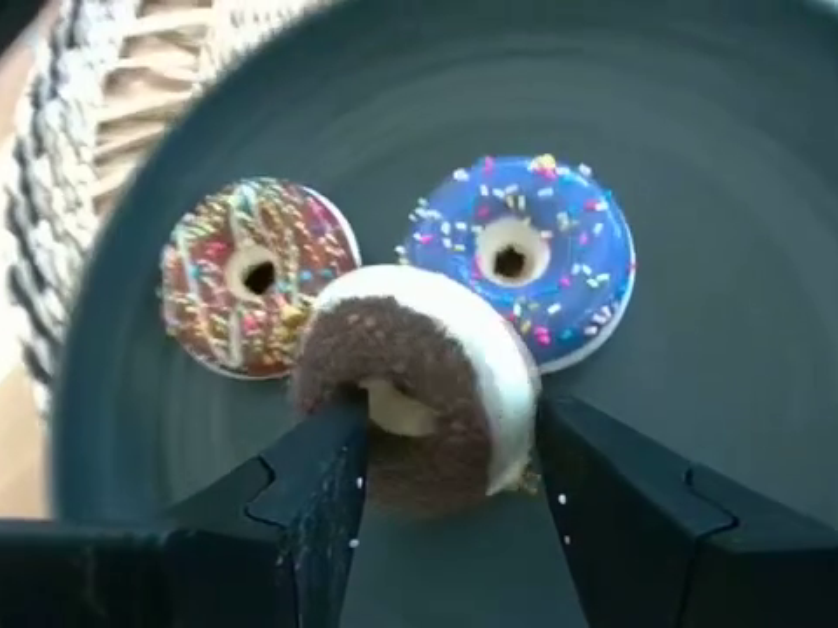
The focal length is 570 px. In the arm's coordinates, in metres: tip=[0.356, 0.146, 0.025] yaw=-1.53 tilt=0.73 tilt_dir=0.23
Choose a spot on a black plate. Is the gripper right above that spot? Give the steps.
Black plate: at (737, 349)
Spot straight below the gripper: (445, 418)
Offset right in the picture ≈ 0.062 m
Offset up in the picture ≈ 0.015 m
Picture right, in the arm's axes = (cos(yaw), sin(yaw)) = (cos(-1.53), sin(-1.53)) = (0.041, -0.999)
Picture up, in the arm's axes = (-sin(yaw), cos(yaw)) = (0.999, 0.041)
Move = offset right * picture right + offset up * picture up = 0.062 * (0.041, -0.999) + 0.015 * (0.999, 0.041) = (0.018, -0.061) m
New position = tip + move = (0.356, 0.146) + (0.018, -0.061) = (0.374, 0.085) m
Length of the move = sqrt(0.018^2 + (-0.061)^2) = 0.064 m
Lined up (within 0.02 m)? 0.064 >= 0.02, so no
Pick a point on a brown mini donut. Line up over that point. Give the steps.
Brown mini donut: at (414, 405)
Spot straight below the gripper: (445, 418)
Offset right in the picture ≈ -0.005 m
Offset up in the picture ≈ 0.000 m
Picture right, in the arm's axes = (cos(yaw), sin(yaw)) = (cos(-1.53), sin(-1.53)) = (0.041, -0.999)
Picture up, in the arm's axes = (-sin(yaw), cos(yaw)) = (0.999, 0.041)
Move = offset right * picture right + offset up * picture up = -0.005 * (0.041, -0.999) + 0.000 * (0.999, 0.041) = (0.000, 0.005) m
New position = tip + move = (0.356, 0.146) + (0.000, 0.005) = (0.356, 0.151) m
Length of the move = sqrt(0.000^2 + 0.005^2) = 0.005 m
Lined up to begin with (within 0.02 m)? 0.005 < 0.02, so yes
